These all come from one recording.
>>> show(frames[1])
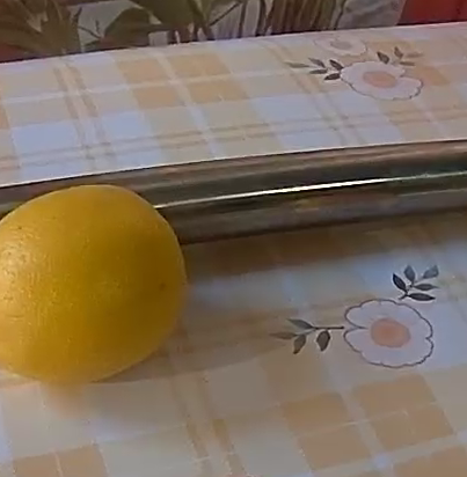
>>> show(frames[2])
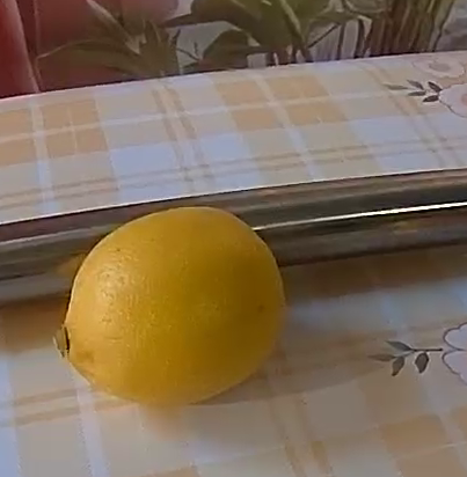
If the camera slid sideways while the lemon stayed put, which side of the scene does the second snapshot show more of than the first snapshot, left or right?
left

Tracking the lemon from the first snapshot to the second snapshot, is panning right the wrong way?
no

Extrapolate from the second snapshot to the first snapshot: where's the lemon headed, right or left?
left

